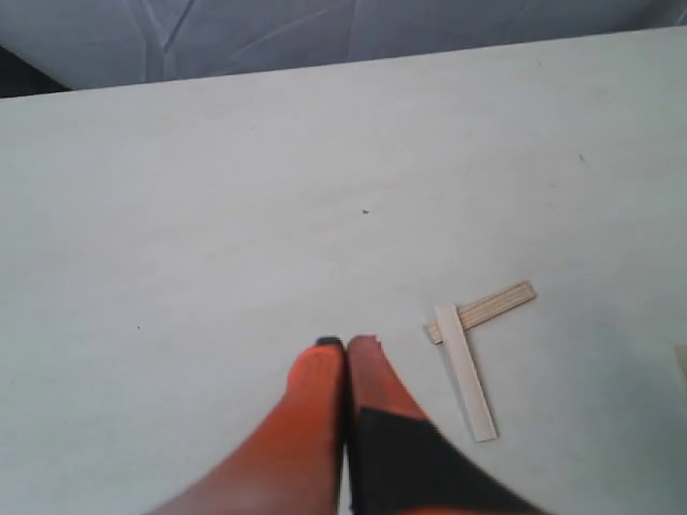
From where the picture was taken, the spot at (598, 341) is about 18.9 inches away.
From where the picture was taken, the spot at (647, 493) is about 16.4 inches away.
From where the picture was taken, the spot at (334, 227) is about 19.6 inches away.
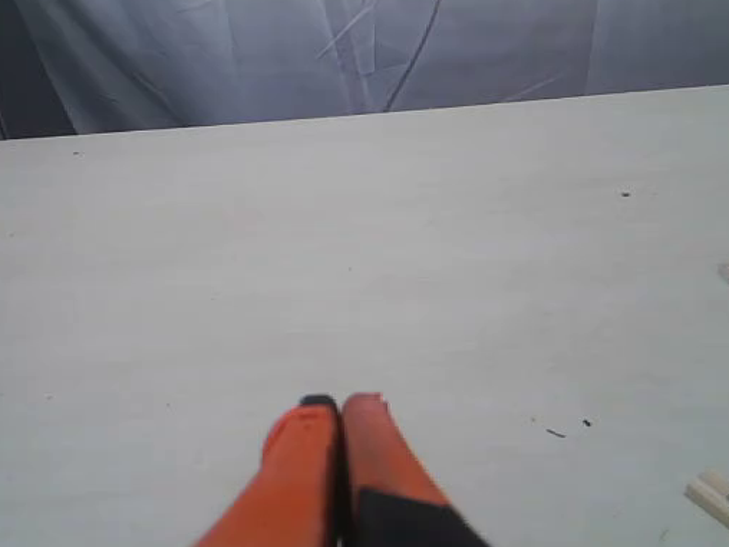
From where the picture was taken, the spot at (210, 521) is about 12.2 inches away.
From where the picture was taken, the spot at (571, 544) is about 11.8 inches away.
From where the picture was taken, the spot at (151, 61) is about 33.1 inches away.
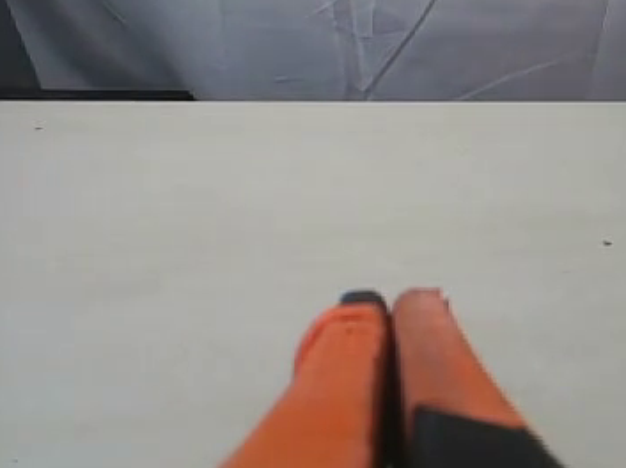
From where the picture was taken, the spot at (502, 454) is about 3.1 inches away.
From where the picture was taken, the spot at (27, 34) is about 41.8 inches away.
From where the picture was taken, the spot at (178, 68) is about 39.0 inches away.
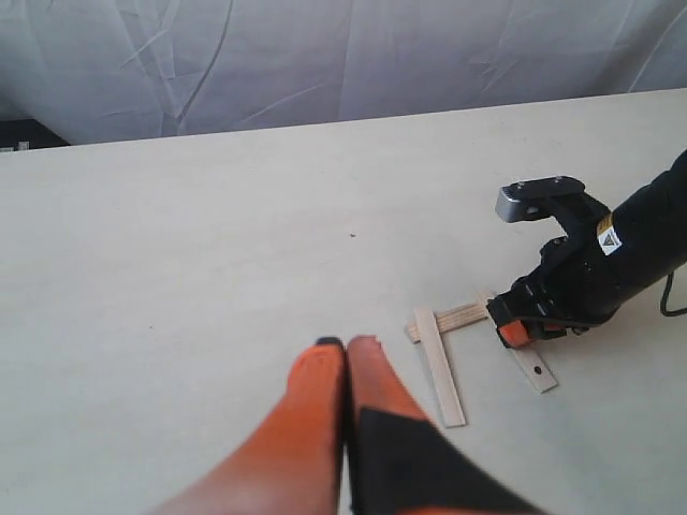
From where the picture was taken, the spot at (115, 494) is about 15.1 inches away.
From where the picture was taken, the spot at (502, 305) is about 18.5 inches away.
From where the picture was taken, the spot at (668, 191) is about 12.9 inches away.
